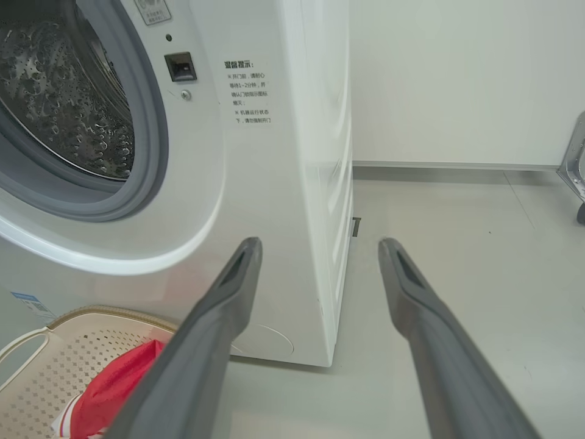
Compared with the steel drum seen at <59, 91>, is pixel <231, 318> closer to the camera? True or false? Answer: true
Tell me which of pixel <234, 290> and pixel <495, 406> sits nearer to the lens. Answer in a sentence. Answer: I'd say pixel <495, 406>.
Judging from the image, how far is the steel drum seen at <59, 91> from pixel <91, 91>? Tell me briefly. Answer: Around 0.073 m, point to point.
